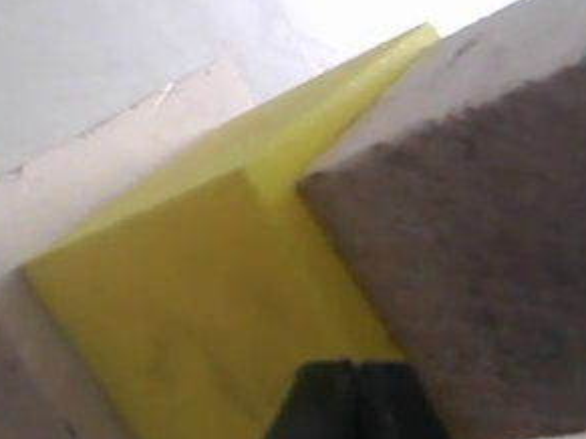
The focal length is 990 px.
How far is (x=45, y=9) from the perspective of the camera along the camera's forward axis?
29.4 centimetres

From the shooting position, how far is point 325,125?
0.148 m

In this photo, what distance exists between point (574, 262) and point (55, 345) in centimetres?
9.6

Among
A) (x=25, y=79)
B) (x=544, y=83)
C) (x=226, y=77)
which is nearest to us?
(x=544, y=83)

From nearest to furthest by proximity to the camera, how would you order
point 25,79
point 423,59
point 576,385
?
point 576,385 < point 423,59 < point 25,79

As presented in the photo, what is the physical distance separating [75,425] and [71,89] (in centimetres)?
13.9

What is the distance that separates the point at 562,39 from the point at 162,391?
0.300ft

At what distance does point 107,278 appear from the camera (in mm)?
163

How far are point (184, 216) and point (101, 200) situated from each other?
4.9cm

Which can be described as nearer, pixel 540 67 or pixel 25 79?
pixel 540 67

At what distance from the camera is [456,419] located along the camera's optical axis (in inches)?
5.83

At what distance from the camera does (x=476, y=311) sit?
0.439ft

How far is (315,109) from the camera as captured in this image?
150 millimetres

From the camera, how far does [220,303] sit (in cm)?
15.1

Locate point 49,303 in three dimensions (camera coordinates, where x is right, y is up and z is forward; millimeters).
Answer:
(-42, -14, 175)

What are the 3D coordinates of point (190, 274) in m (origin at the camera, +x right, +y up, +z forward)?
(-0.015, -0.008, 0.151)

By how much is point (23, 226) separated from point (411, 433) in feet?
0.338

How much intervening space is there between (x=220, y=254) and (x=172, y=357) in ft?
0.089

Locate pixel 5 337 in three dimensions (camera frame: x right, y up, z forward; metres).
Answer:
(-0.049, -0.020, 0.174)

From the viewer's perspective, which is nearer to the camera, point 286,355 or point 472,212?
point 472,212

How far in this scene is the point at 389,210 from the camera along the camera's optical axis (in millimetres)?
131

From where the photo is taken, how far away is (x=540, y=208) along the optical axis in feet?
0.389

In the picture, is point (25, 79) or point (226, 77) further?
point (25, 79)
